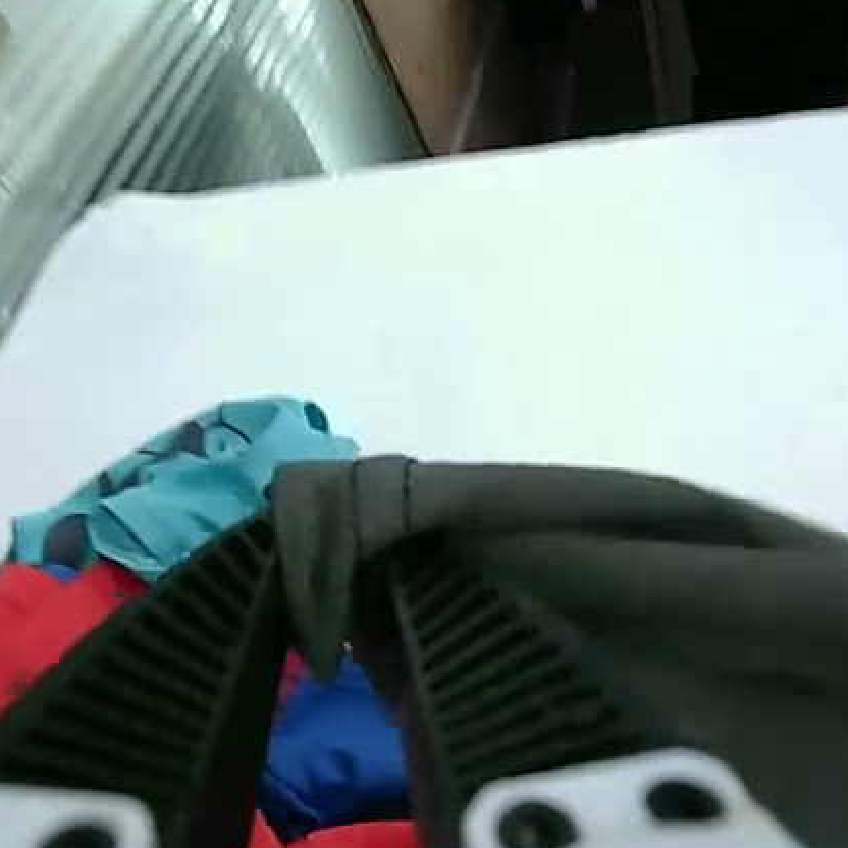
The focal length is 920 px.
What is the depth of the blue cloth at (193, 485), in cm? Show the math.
Real size ≈ 13.8 cm
Edge pixels: (60, 563), (322, 412)
Apparent size = √((322 − 60)² + (563 − 412)²) = 302 px
Depth = focal length × real size / apparent size = 920 × 13.8 / 302 = 42.0 cm
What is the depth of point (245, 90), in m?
1.039
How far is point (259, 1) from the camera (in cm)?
107.0
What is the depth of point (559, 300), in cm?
49.2
